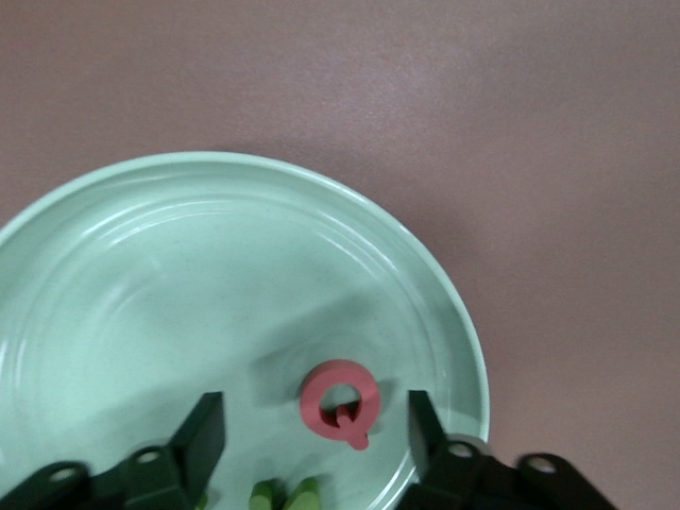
**Question:** what depth is point (202, 455) at
a) 32.0 centimetres b) 50.4 centimetres c) 20.3 centimetres d) 12.9 centimetres
**Answer:** d

**Question:** So how far away from us is point (45, 292) in this picture?
a) 6.7 centimetres b) 23.4 centimetres c) 10.2 centimetres d) 15.5 centimetres
**Answer:** d

**Question:** Can you tell how far point (571, 60) is from the camera?
a) 8.6 centimetres b) 15.6 centimetres
**Answer:** b

**Question:** Looking at this photo, is point (291, 425) farther from the camera than point (324, 200)?
a) No b) Yes
**Answer:** b

**Question:** Point (203, 142) — depth?
a) 15.6 centimetres b) 29.5 centimetres c) 8.2 centimetres d) 56.0 centimetres
**Answer:** a

**Question:** the depth at point (31, 293)?
a) 15.2 centimetres b) 10.7 centimetres c) 7.5 centimetres
**Answer:** a

